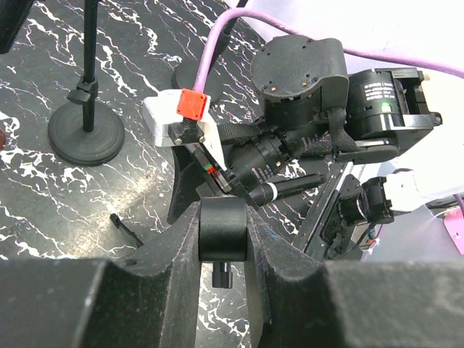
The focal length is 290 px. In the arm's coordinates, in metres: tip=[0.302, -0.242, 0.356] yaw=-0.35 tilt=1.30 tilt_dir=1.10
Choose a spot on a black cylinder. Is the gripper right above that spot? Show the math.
Black cylinder: at (222, 235)
Going straight down, the gripper lands at: (223, 210)
Error right in the image ≈ -0.009 m
Error up in the image ≈ -0.017 m
Image right, in the arm's axes = (cos(yaw), sin(yaw)) = (cos(-0.35), sin(-0.35)) = (0.939, -0.343)
Image up, in the arm's axes = (-sin(yaw), cos(yaw)) = (0.343, 0.939)
Move = error right × image right + error up × image up = -0.009 × (0.939, -0.343) + (-0.017) × (0.343, 0.939) = (-0.014, -0.013) m
New position = tip + move = (0.302, -0.242) + (-0.014, -0.013) = (0.288, -0.255) m
Length of the move = √((-0.014)² + (-0.013)²) = 0.019 m
Lined up (within 0.02 m)? 0.019 < 0.02, so yes
